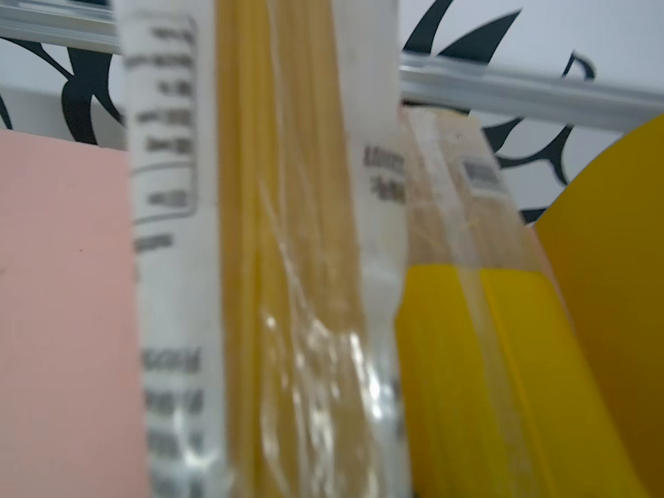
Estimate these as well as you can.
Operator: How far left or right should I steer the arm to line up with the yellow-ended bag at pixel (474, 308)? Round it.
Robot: 8 centimeters to the right.
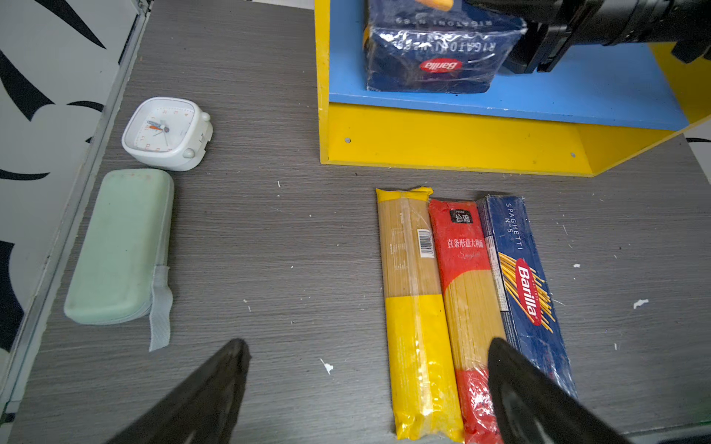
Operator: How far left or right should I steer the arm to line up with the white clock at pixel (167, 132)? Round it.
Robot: 27 centimeters to the left.
